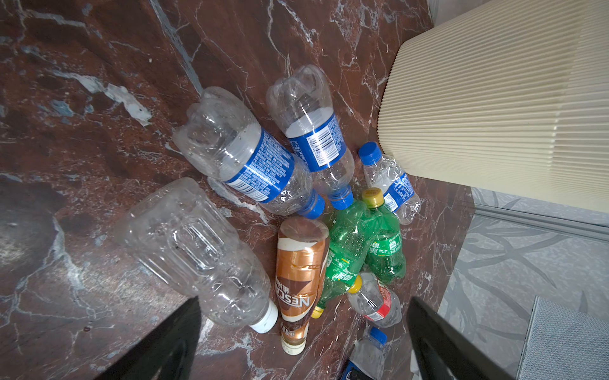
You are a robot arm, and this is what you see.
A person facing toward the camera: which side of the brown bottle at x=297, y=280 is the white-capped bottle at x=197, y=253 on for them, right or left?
right
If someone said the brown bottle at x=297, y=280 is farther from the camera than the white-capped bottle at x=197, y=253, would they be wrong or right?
right
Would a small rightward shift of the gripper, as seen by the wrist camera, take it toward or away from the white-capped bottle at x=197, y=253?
away from
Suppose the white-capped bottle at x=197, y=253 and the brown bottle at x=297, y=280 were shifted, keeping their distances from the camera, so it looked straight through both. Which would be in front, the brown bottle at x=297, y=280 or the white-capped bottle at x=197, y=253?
the white-capped bottle
